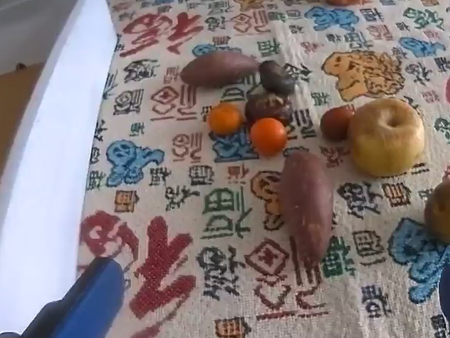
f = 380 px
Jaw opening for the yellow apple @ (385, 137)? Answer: About 0.062 m.
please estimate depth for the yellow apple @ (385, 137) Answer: About 0.283 m.
